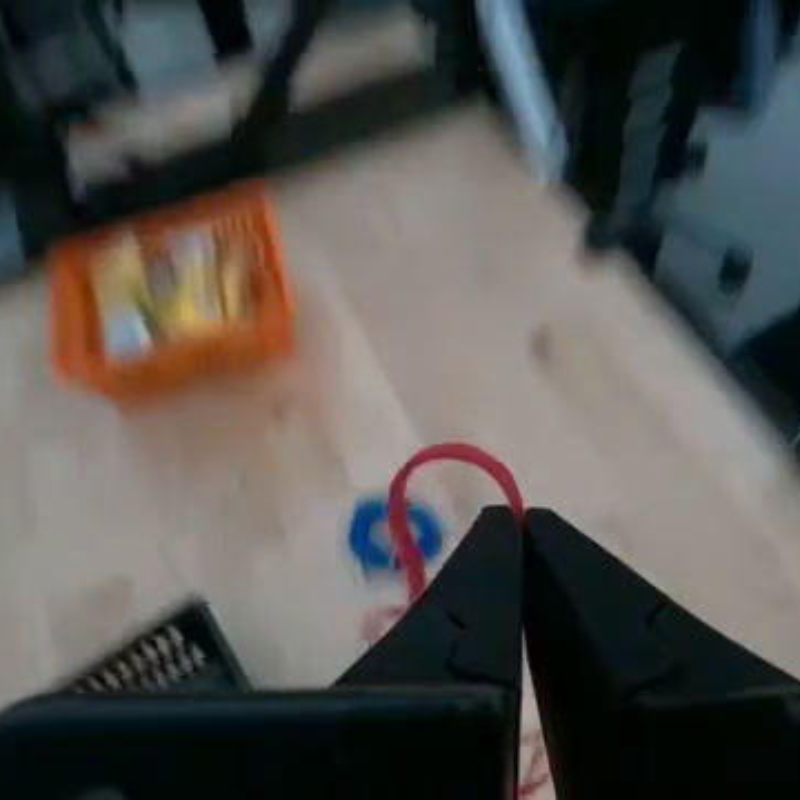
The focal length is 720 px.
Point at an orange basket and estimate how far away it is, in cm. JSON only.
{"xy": [232, 212], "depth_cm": 55.2}
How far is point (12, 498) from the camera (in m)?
0.483
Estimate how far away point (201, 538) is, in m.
0.449
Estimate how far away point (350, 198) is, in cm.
62.2
